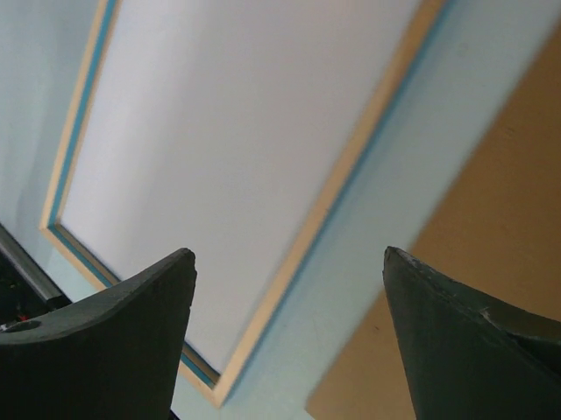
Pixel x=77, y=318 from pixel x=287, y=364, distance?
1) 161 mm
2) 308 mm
2
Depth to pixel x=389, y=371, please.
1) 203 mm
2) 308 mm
2
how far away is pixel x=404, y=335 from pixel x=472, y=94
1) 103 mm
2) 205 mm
2
